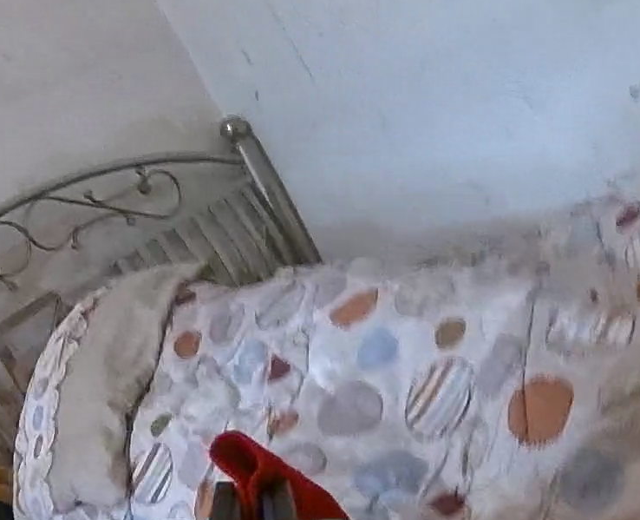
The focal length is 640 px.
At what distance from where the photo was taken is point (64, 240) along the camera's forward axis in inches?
58.89

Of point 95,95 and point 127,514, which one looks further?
point 95,95

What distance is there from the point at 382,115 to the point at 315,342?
38.13 inches

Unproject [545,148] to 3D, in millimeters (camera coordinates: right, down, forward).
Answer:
(500, -256, 1357)

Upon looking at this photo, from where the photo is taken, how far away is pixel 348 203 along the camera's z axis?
1816 millimetres

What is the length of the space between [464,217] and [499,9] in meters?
0.537

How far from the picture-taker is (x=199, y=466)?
28.66 inches

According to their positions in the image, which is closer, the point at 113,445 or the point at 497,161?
the point at 113,445

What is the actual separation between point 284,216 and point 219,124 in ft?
1.120

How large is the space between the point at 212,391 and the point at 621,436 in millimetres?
537

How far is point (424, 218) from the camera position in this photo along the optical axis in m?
1.675

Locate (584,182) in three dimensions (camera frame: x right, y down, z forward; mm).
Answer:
(586, -181, 1334)

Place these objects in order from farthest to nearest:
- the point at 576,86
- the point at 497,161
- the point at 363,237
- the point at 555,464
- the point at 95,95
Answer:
the point at 363,237
the point at 95,95
the point at 497,161
the point at 576,86
the point at 555,464

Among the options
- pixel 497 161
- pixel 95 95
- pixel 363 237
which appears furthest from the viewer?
pixel 363 237

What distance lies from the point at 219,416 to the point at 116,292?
39.0 centimetres

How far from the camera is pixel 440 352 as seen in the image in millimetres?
636

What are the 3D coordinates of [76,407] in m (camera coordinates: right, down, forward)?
(-0.353, 0.211, 0.871)

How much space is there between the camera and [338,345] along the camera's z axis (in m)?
0.731

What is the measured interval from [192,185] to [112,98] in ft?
1.109

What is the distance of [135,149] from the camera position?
170.2 centimetres

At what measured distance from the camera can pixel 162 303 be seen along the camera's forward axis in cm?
99.2

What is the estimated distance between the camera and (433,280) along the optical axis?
728 millimetres

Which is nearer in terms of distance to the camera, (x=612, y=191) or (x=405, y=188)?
(x=612, y=191)
